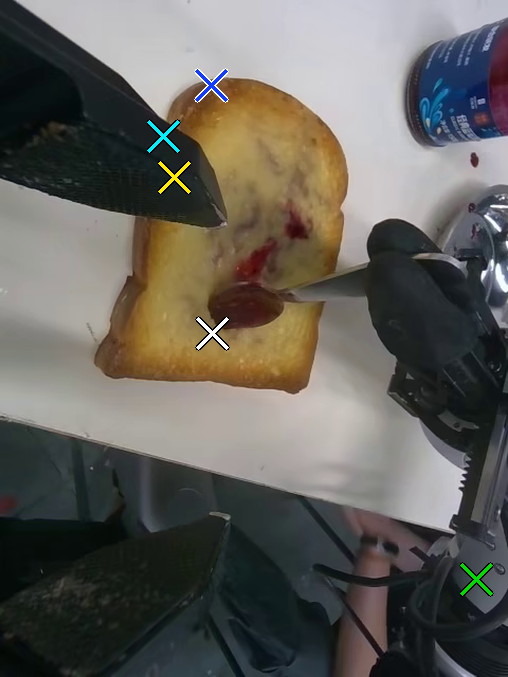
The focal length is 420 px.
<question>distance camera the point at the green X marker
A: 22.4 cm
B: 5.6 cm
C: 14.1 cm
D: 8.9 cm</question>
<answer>A: 22.4 cm</answer>
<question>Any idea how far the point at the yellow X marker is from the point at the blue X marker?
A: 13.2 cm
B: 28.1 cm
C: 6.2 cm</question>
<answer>A: 13.2 cm</answer>
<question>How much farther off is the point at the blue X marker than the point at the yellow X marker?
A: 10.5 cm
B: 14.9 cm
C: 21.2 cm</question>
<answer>A: 10.5 cm</answer>
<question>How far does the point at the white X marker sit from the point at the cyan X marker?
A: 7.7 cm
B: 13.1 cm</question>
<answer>B: 13.1 cm</answer>
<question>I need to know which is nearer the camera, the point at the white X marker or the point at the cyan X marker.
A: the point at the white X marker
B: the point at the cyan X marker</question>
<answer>B: the point at the cyan X marker</answer>
